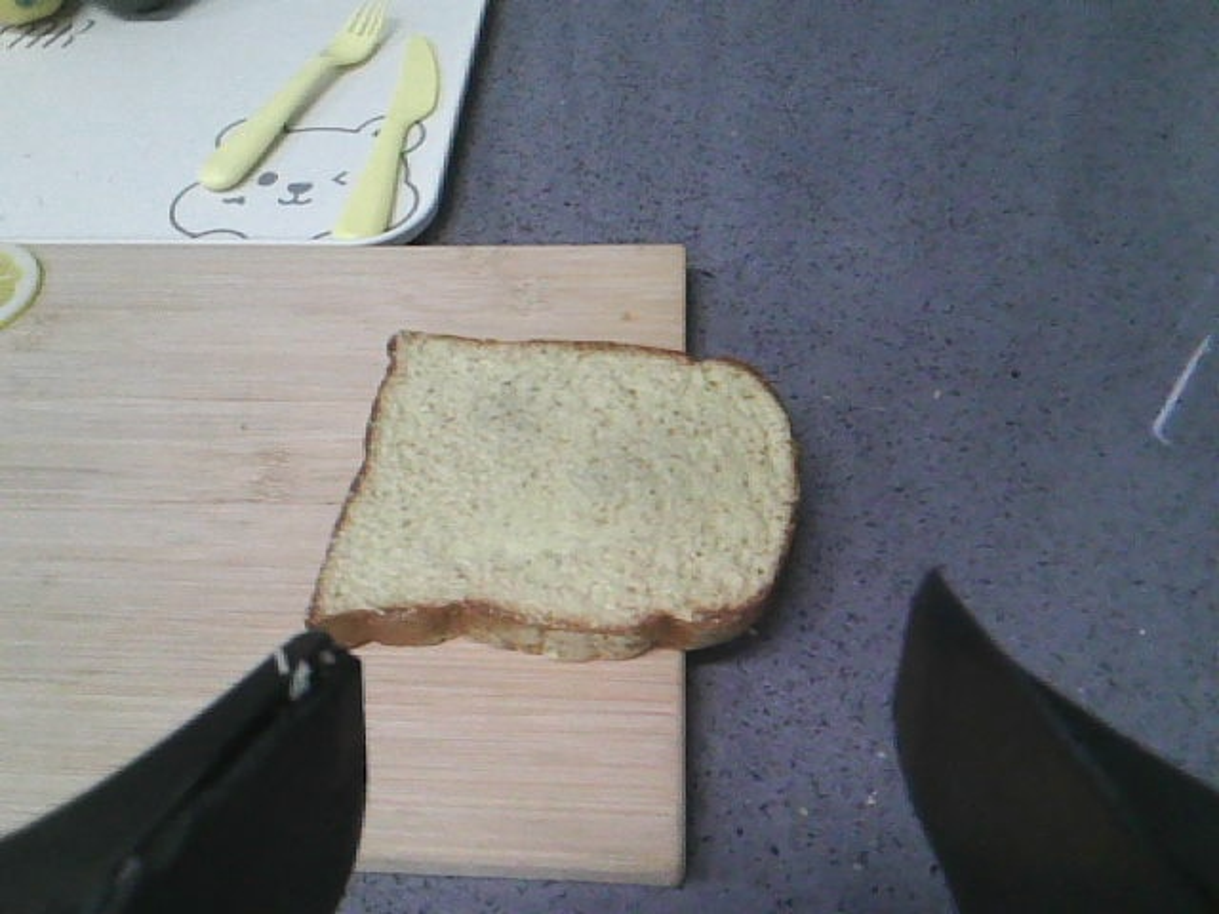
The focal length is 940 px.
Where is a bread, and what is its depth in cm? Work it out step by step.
Pixel: (568, 496)
Endpoints: (352, 486), (797, 515)
Size in pixels = sqrt((797 - 352)**2 + (515 - 486)**2) = 446 px
Physical size ~ 13.8 cm
Distance from the camera = focal length * physical size / size in pixels = 940 * 13.8 / 446 = 29.1 cm
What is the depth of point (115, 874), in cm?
6.6
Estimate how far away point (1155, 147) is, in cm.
42.9
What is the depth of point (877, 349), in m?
0.364
